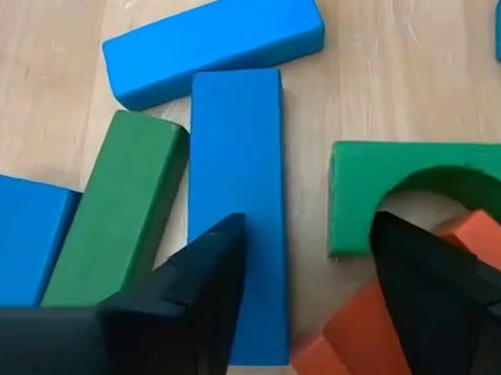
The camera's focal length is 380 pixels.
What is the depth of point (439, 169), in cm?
10.0
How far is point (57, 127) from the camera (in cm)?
14.2
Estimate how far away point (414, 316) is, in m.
0.081
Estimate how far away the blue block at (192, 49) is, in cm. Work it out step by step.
Actual size ≈ 7.7 cm
Opposite edges: (109, 78), (318, 8)
Size in the image = √((318 - 109)² + (78 - 8)²) = 220 px
Distance = focal length × actual size / size in the image = 380 × 7.7 / 220 = 13.3 cm
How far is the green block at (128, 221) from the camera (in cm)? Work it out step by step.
Actual size ≈ 2.7 cm
Opposite edges: (80, 203), (161, 234)
Size in the image = √((161 - 80)² + (234 - 203)²) = 87 px
Distance = focal length × actual size / size in the image = 380 × 2.7 / 87 = 11.8 cm
